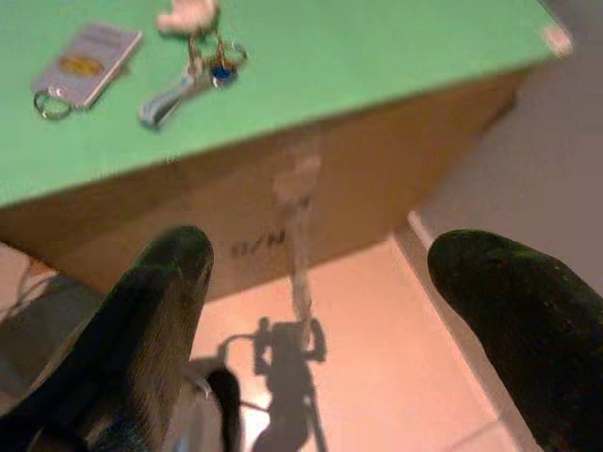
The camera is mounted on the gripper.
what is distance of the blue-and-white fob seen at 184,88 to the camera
I'd say 0.258 m.
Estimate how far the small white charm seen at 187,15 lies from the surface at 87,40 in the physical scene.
Roughly 0.075 m in a straight line.
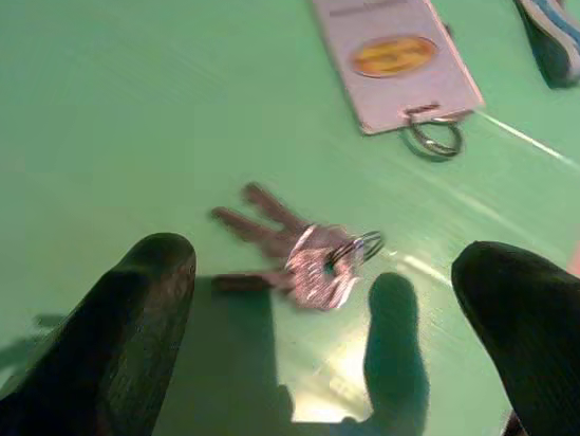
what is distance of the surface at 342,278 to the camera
I'd say 0.132 m.
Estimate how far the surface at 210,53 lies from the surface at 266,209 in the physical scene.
Roughly 0.067 m in a straight line.
